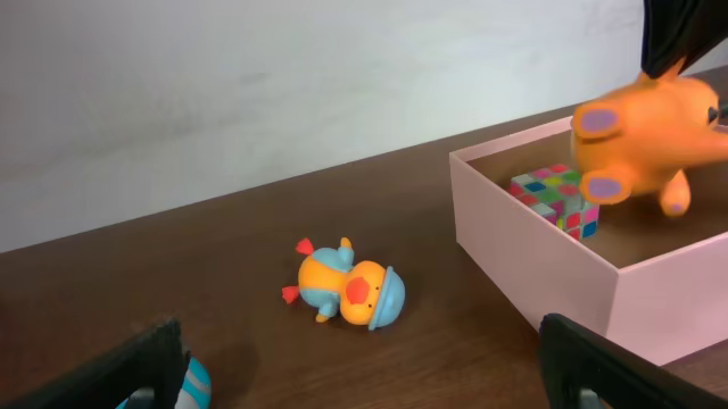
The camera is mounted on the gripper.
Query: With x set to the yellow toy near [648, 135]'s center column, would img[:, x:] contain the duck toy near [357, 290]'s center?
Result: no
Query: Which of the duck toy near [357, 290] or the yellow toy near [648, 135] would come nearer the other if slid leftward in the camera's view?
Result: the yellow toy
